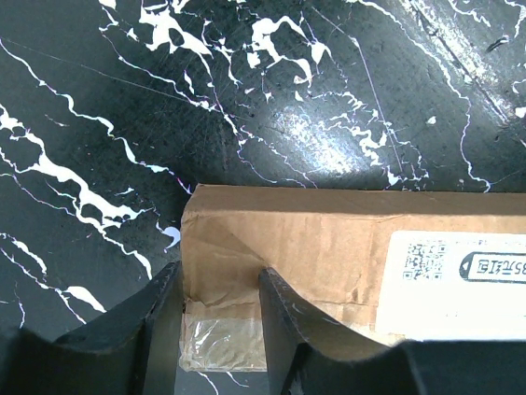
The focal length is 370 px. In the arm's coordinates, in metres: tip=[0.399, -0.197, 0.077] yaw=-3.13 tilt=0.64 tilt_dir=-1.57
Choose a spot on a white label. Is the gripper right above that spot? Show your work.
White label: pixel (454, 285)
Going straight down, the gripper lands at: (224, 274)
Offset right in the image: about 0.093 m
Offset up in the image: about -0.002 m
Image right, in the arm's axes = (cos(yaw), sin(yaw)) = (cos(-3.13), sin(-3.13)) = (-1.000, -0.012)
Image up, in the arm's axes = (-sin(yaw), cos(yaw)) = (0.012, -1.000)
Move = offset right * image right + offset up * image up = 0.093 * (-1.000, -0.012) + (-0.002) * (0.012, -1.000) = (-0.093, 0.001) m
Target = tip + move = (0.399, -0.197) + (-0.093, 0.001) = (0.306, -0.196) m
Distance to move = sqrt((-0.093)^2 + 0.001^2) = 0.093 m
Lined up (within 0.02 m)? 0.093 >= 0.02, so no
